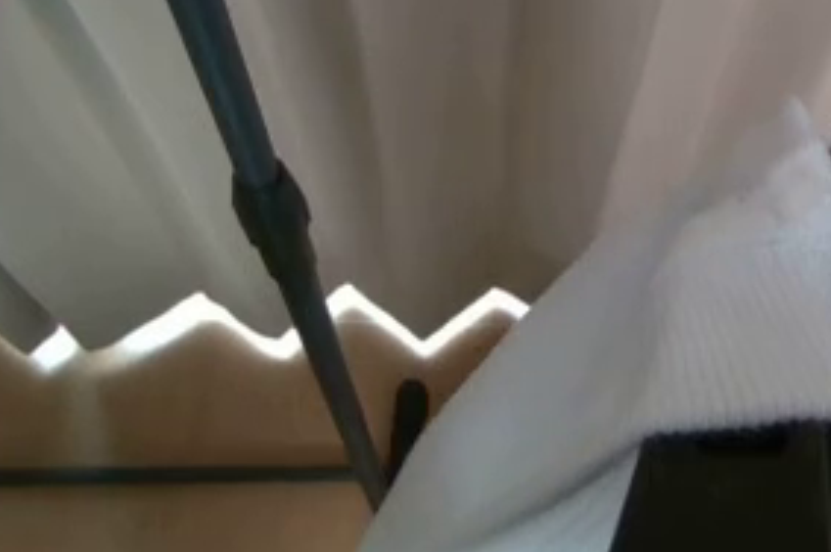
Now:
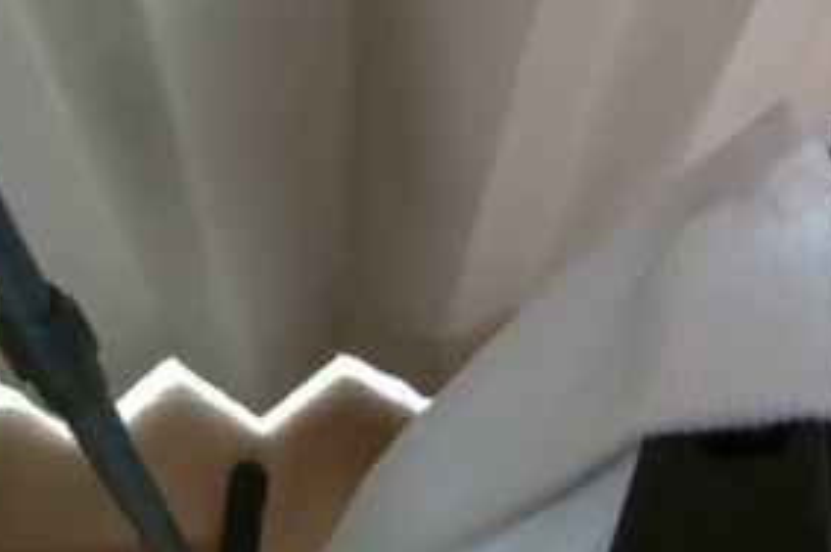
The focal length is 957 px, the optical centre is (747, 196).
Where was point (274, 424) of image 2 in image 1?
[434, 348]
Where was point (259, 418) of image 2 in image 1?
[422, 342]
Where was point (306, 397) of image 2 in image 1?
[463, 326]
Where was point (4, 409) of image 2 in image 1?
[212, 323]
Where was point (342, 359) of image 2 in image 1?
[494, 292]
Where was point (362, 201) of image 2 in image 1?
[517, 137]
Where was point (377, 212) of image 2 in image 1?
[530, 148]
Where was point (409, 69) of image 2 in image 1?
[563, 8]
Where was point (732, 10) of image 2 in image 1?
out of view
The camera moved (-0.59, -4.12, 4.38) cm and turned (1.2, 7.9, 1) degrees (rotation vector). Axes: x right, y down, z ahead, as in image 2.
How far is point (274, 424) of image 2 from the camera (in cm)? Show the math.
Same point in image 1: (434, 348)
Lens distortion: small
With the camera's turn undone = (434, 348) rotated by (-1.2, -7.9, -1) degrees = (282, 385)
Shift in y = 385 − 424 = -39 px
Pixels from centre = 385 − 196 = 189 px
Depth = (focal length × move down − pixels from centre × move ahead) ÷ shift = (957 × (-4.12) − 189 × 4.38) ÷ (-39) = (-3942.84 − 827.82) ÷ (-39) = -4770.66 ÷ (-39) = 122.3 cm
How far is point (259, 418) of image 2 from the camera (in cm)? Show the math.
Same point in image 1: (422, 342)
Lens distortion: small
With the camera's turn undone = (422, 342) rotated by (-1.2, -7.9, -1) degrees = (268, 379)
Shift in y = 379 − 418 = -39 px
Pixels from centre = 379 − 196 = 183 px
Depth = (focal length × move down − pixels from centre × move ahead) ÷ shift = (957 × (-4.12) − 183 × 4.38) ÷ (-39) = (-3942.84 − 801.54) ÷ (-39) = -4744.38 ÷ (-39) = 121.7 cm
